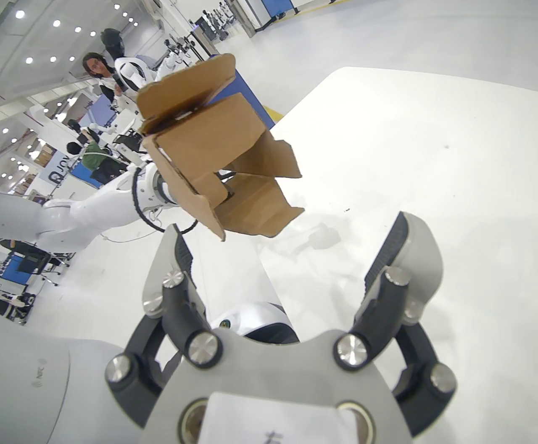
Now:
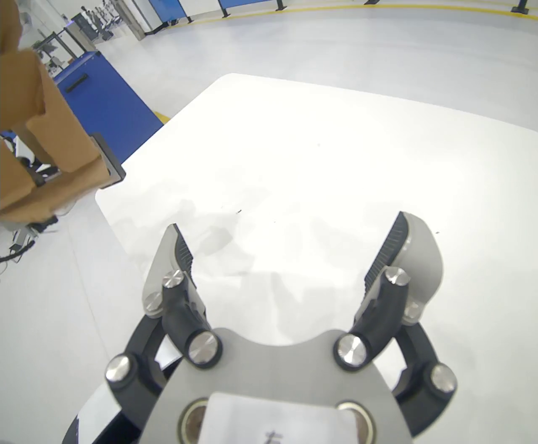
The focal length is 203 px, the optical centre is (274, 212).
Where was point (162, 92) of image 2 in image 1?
[267, 86]
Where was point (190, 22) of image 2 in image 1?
[296, 13]
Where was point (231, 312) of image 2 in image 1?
[334, 305]
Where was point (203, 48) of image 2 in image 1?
[309, 38]
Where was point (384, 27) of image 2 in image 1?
[529, 3]
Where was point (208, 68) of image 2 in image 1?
[313, 58]
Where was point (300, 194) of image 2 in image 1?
[423, 205]
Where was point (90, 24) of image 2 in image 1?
[210, 26]
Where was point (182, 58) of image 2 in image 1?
[288, 51]
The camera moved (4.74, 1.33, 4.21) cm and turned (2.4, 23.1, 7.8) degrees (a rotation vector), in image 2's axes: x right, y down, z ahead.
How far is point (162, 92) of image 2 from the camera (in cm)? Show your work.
Same point in image 1: (267, 86)
Lens distortion: too large to triangulate
Estimated depth: about 247.2 cm
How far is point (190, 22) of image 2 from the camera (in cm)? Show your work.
Same point in image 1: (296, 13)
Lens distortion: too large to triangulate
Estimated depth: about 392.7 cm
